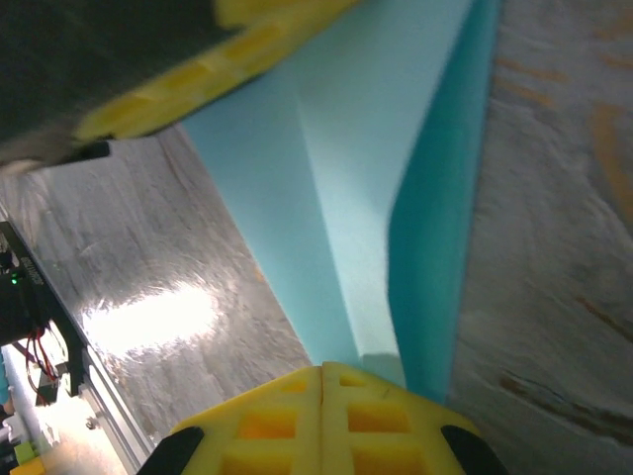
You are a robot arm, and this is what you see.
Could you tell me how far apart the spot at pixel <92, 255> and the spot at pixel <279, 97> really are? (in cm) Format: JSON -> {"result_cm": 18.9}
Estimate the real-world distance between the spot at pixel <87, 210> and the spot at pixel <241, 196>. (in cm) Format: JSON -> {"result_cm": 14.8}
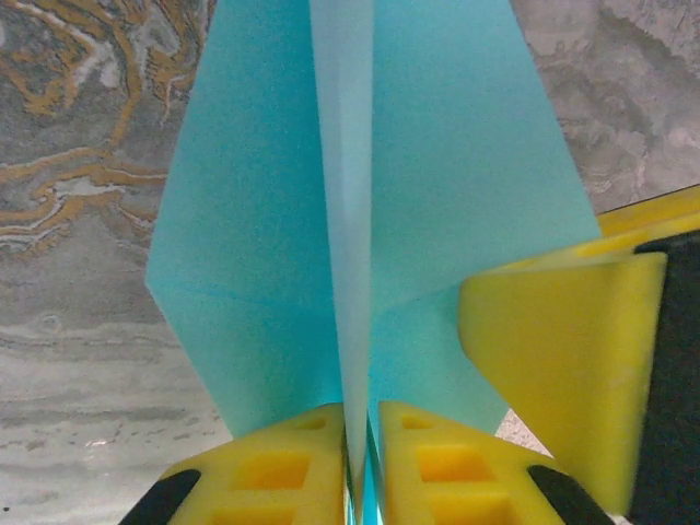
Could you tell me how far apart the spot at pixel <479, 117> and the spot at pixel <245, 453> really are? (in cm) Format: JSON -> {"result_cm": 7.7}
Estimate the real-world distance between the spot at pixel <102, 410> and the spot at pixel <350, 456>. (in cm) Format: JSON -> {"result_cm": 5.6}
